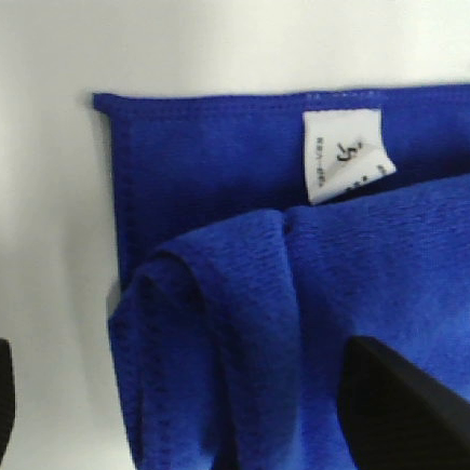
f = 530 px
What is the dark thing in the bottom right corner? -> probably a gripper finger
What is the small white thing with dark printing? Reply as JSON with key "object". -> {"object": "fabric label"}
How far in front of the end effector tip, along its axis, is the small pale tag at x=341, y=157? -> 59 mm.
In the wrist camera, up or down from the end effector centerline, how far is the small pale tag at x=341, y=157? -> 37 mm up.
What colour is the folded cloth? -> deep blue
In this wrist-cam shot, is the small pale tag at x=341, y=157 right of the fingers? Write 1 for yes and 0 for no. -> 1
